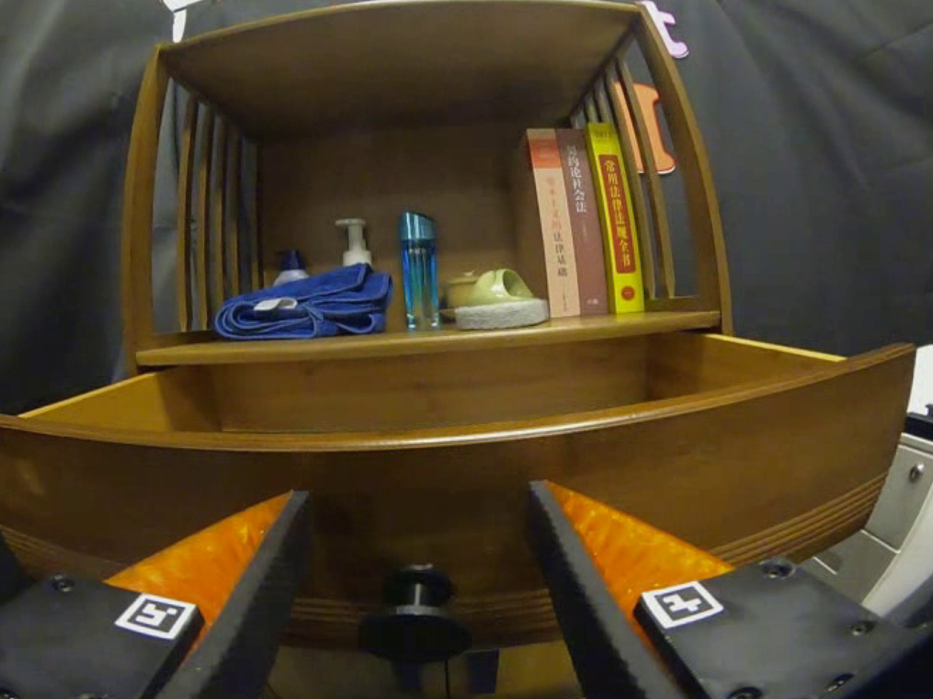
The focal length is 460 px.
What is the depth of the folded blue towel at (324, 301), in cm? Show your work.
Real span ≈ 20.1 cm
Edge pixels: (217, 311), (388, 296)
Span in pixels = √((388 - 217)² + (311 - 296)²) = 172 px
Distance = focal length · real span / span in pixels = 460 · 20.1 / 172 = 53.8 cm
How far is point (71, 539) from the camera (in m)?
0.153
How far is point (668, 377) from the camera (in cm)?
41.3
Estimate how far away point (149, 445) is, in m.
0.150
